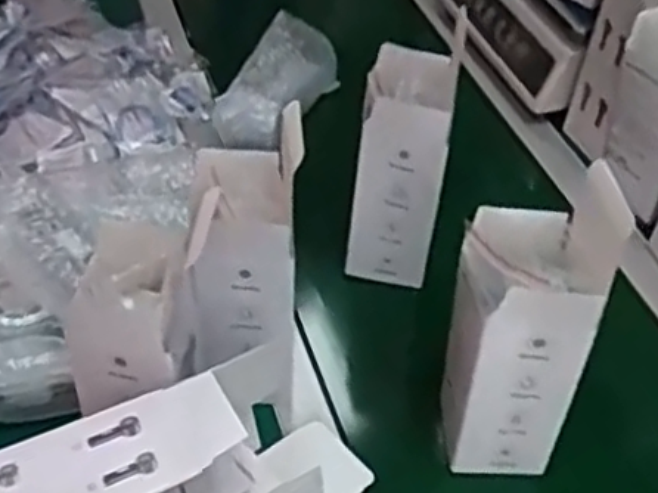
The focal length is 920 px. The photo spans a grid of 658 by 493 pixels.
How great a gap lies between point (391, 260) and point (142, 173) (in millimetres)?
236

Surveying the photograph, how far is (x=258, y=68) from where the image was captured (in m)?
0.968

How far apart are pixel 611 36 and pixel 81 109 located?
53.1 centimetres

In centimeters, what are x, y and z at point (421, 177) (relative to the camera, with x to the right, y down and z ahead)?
(7.5, -5.5, 75.0)

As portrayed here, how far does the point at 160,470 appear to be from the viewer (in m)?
0.504

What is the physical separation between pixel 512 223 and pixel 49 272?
336 mm

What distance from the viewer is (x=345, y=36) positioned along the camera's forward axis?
4.536 feet

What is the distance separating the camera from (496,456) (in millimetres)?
669

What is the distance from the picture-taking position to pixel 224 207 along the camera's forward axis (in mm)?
634

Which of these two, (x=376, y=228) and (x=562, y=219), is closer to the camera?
(x=562, y=219)

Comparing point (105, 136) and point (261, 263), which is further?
point (105, 136)

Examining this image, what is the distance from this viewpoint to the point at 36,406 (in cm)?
68.4

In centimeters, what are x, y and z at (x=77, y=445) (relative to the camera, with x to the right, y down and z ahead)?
(-14.5, 11.5, 52.3)

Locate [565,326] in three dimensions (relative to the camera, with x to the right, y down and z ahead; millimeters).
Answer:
(150, 51, 582)

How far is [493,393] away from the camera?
0.625 meters

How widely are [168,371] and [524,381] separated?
237mm

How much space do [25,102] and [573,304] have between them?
648 millimetres

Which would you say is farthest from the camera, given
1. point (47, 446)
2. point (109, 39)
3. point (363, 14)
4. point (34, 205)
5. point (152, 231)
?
point (363, 14)

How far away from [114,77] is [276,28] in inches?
7.34

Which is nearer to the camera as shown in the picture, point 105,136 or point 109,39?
point 105,136

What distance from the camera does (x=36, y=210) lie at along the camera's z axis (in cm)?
72.0

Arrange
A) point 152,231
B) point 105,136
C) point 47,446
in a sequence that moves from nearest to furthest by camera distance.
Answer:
point 47,446, point 152,231, point 105,136

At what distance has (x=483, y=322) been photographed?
585 millimetres
